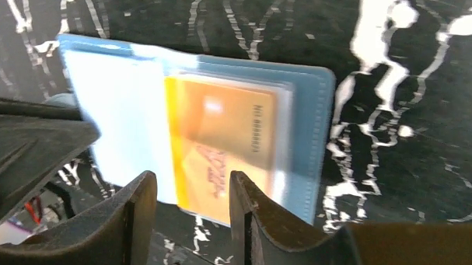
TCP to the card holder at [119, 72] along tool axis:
6.4 cm
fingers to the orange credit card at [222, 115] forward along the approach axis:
3.0 cm
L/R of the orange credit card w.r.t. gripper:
right
